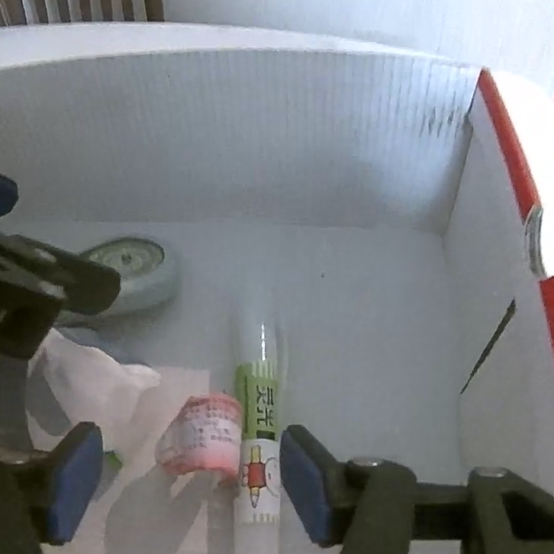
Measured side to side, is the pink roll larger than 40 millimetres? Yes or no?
No.
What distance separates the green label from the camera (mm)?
224 millimetres.
